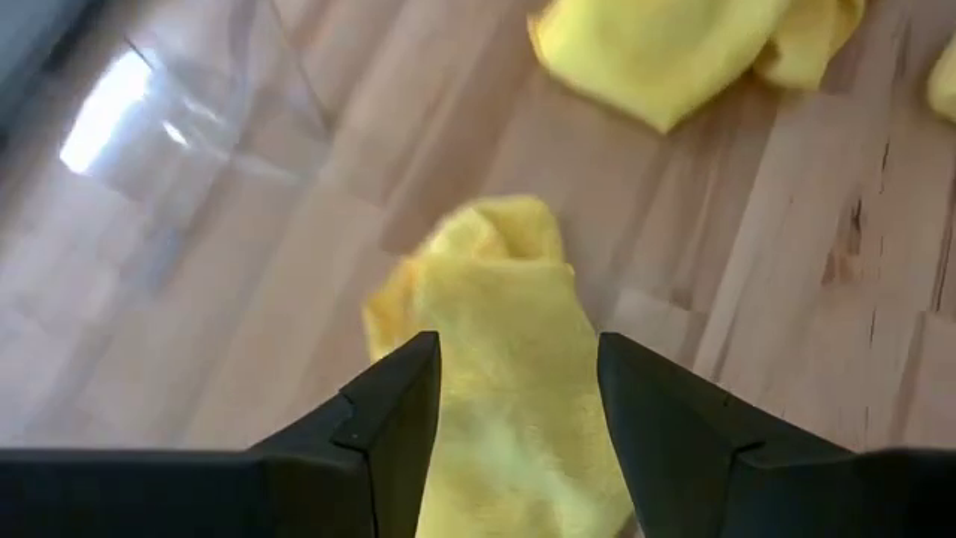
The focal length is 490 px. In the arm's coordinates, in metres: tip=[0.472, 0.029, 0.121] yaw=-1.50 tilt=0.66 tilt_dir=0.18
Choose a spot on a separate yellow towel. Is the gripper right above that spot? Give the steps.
Separate yellow towel: at (526, 480)
Going straight down, the gripper lands at: (525, 386)
Gap right in the picture ≈ 0.000 m
Gap up in the picture ≈ -0.035 m
Picture right, in the arm's axes = (cos(yaw), sin(yaw)) = (cos(-1.50), sin(-1.50)) = (0.071, -0.997)
Picture up, in the arm's axes = (-sin(yaw), cos(yaw)) = (0.997, 0.071)
Move = gap right * picture right + gap up * picture up = 0.000 * (0.071, -0.997) + (-0.035) * (0.997, 0.071) = (-0.035, -0.002) m
Goal = tip + move = (0.472, 0.029) + (-0.035, -0.002) = (0.437, 0.027) m
Distance to move = sqrt((-0.035)^2 + (-0.002)^2) = 0.035 m
Lined up (within 0.02 m)? 0.035 >= 0.02, so no
